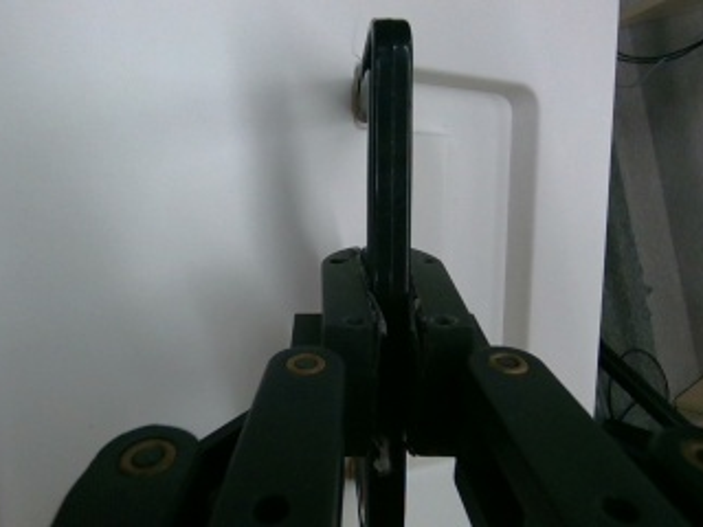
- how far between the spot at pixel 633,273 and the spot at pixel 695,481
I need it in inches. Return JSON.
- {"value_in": 59.3}
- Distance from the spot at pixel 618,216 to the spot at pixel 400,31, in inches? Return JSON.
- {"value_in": 56.6}
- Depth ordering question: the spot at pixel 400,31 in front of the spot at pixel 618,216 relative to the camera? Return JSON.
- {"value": true}
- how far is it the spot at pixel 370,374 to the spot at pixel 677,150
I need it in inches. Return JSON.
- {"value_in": 67.1}
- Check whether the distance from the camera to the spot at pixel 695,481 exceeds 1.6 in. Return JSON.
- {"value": true}
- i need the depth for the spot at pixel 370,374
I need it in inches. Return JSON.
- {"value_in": 3.1}
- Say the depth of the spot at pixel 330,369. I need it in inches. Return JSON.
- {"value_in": 2.8}
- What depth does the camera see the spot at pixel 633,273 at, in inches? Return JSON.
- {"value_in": 53.4}
